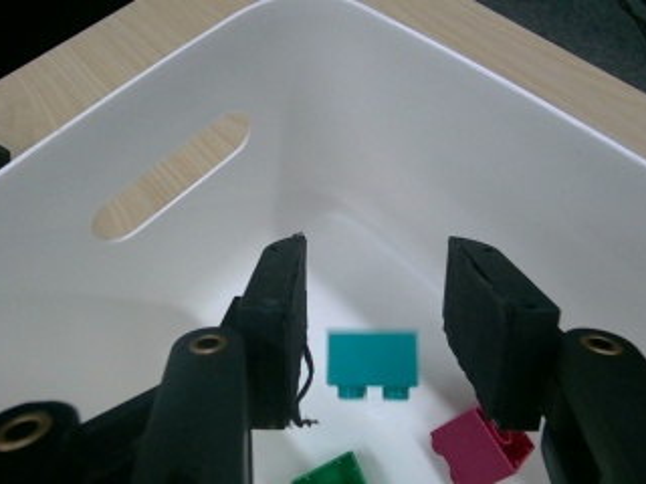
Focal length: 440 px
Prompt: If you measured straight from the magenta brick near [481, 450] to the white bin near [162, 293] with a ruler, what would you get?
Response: 17.8 centimetres

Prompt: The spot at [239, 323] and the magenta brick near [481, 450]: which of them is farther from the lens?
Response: the magenta brick near [481, 450]

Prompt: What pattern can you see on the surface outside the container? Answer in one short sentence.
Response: It has a light wood-grain pattern.

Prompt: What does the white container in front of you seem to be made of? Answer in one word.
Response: Plastic

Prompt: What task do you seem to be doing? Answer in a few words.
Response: Picking toy bricks from a bin

